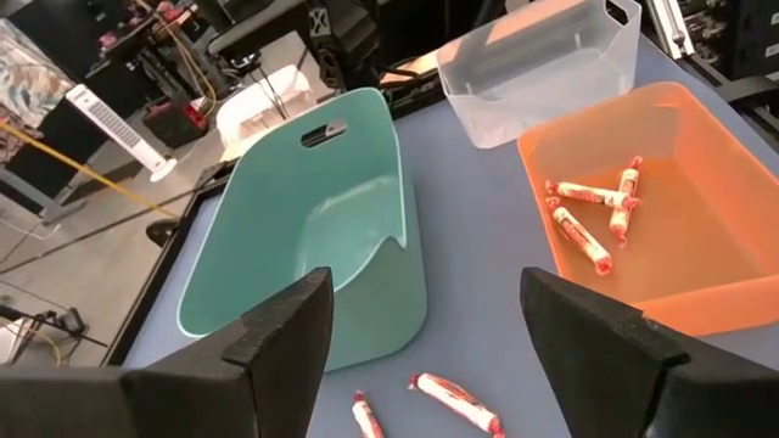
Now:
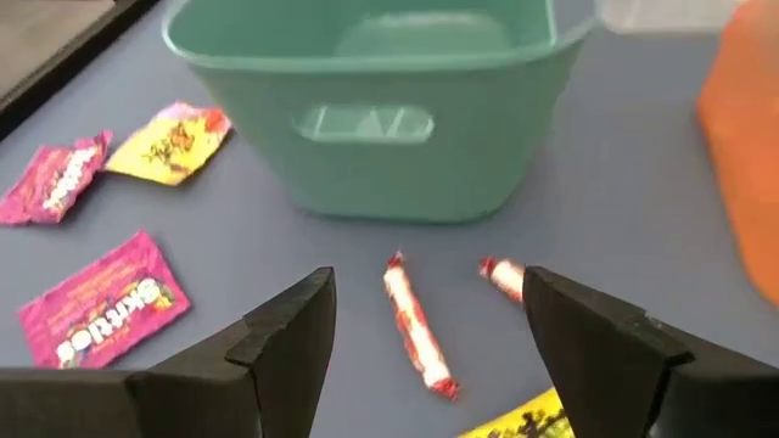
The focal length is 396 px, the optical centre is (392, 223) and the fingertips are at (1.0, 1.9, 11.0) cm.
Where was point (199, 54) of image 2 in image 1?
[202, 334]
